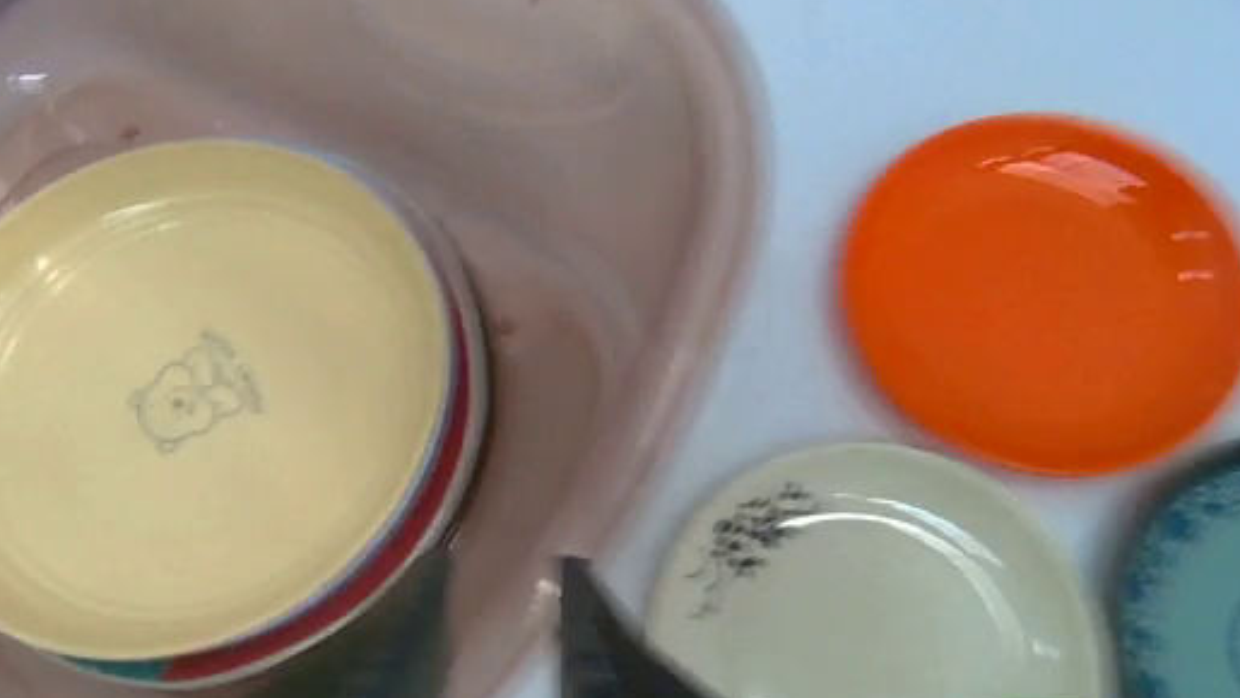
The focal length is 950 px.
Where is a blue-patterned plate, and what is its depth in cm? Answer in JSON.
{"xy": [1238, 607], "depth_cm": 32.8}
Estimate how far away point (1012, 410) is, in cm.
35.3
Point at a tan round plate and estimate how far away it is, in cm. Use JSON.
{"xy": [167, 403], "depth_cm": 33.6}
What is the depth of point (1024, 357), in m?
0.360
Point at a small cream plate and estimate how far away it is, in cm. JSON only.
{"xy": [877, 595], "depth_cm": 34.2}
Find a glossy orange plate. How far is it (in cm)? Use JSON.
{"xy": [1046, 290], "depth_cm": 36.7}
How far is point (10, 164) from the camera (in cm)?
44.5
